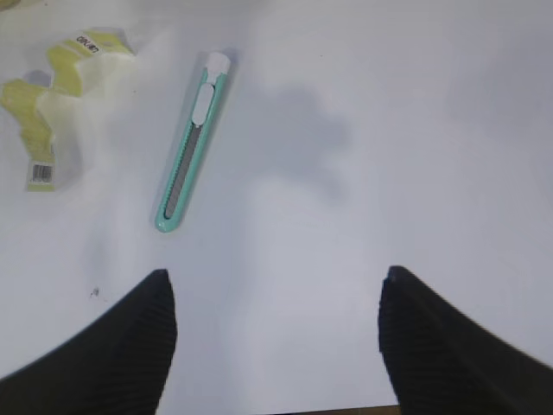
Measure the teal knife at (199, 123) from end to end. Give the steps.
Physical size ≈ 12.7 cm
Edge pixels: (164, 231), (222, 53)
Apparent size = √((222 - 164)² + (231 - 53)²) = 187 px
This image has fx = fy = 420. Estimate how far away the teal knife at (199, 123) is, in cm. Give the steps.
Depth = focal length × physical size / apparent size = 420 × 12.7 / 187 = 28.5 cm
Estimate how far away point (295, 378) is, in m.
0.298
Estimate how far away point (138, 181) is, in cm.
29.8
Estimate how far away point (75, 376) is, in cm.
7.0
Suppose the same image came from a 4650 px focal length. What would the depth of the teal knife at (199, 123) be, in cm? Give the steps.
Depth = focal length × physical size / apparent size = 4650 × 12.7 / 187 = 315.8 cm
